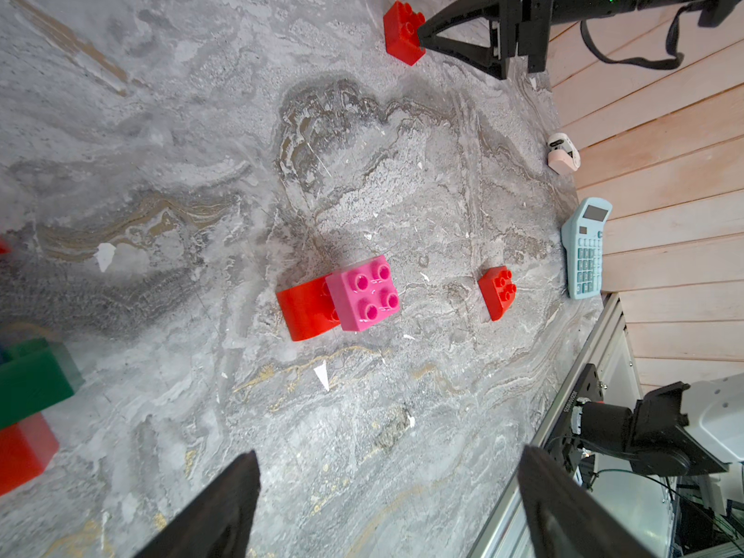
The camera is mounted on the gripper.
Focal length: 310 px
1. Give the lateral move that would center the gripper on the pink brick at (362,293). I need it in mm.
left by 15
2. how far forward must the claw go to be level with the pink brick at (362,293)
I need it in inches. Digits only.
3.5
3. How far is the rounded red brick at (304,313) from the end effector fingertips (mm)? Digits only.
114
